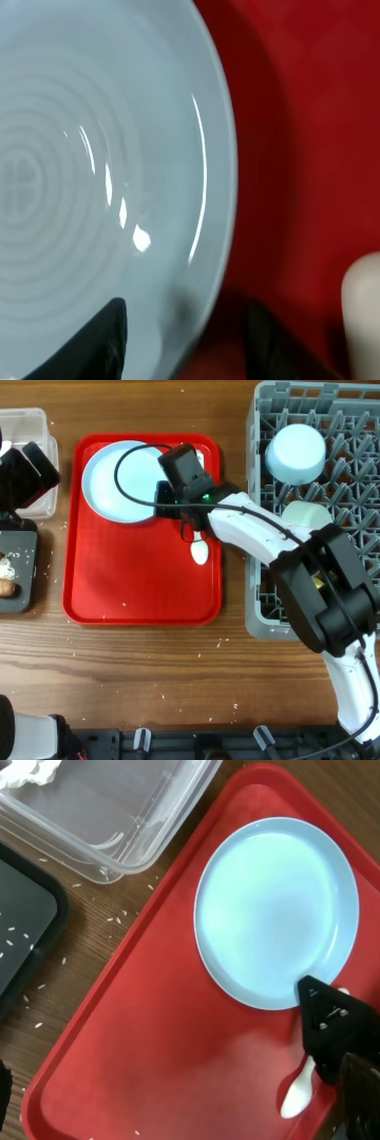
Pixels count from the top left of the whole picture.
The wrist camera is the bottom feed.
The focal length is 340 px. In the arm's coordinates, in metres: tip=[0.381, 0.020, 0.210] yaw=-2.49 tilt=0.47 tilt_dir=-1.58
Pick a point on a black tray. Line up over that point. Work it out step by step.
Black tray: at (4, 973)
Spot straight below the gripper: (99, 966)
Gap right in the picture ≈ -0.077 m
Gap up in the picture ≈ -0.003 m
Picture right, in the arm's axes = (cos(yaw), sin(yaw)) = (cos(-2.49), sin(-2.49)) = (-0.795, -0.606)
Picture up, in the arm's axes = (-sin(yaw), cos(yaw)) = (0.606, -0.795)
Move = gap right × picture right + gap up × picture up = -0.077 × (-0.795, -0.606) + (-0.003) × (0.606, -0.795) = (0.059, 0.049) m
Goal = tip + move = (0.381, 0.020) + (0.059, 0.049) = (0.440, 0.069) m
Length of the move = √(0.059² + 0.049²) = 0.077 m
Lined up before moving (within 0.02 m)? 0.077 ≥ 0.02, so no
